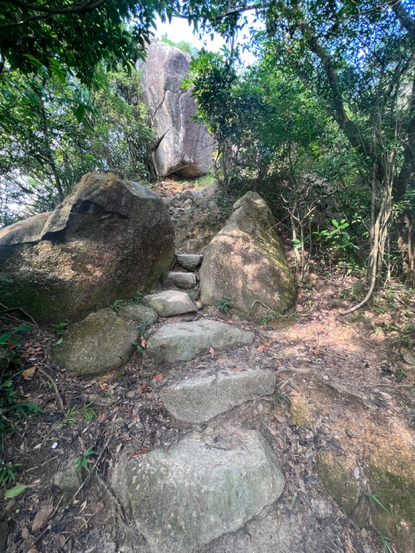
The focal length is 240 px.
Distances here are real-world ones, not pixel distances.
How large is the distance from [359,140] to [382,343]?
10.9 feet

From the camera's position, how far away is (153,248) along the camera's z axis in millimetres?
3850

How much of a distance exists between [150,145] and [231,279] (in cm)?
927

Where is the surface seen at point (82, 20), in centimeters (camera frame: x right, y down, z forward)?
(-113, -232, 213)

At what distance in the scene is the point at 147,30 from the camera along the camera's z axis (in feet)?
7.64

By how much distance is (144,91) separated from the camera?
1087 centimetres

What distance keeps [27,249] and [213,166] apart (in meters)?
4.82

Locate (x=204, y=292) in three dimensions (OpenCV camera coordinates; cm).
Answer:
(-5, 27, 393)

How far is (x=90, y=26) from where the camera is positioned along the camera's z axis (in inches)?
84.7

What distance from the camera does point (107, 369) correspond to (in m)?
2.67

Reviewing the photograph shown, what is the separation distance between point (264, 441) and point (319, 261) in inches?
137

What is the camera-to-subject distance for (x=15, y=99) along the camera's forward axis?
7.23 feet

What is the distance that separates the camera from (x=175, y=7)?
2221mm

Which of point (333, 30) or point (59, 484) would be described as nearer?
point (59, 484)

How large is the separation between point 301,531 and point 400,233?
4.20 m

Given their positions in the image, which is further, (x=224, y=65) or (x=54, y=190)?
(x=54, y=190)

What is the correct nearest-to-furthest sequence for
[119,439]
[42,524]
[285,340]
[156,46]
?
[42,524]
[119,439]
[285,340]
[156,46]

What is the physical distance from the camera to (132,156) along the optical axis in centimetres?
918

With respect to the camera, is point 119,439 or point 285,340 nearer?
point 119,439

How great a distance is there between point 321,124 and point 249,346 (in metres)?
4.09

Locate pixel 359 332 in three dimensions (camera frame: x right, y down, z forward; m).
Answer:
(2.08, 0.77, 3.22)

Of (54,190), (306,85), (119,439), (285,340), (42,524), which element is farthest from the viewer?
(54,190)

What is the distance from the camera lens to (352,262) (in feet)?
13.0
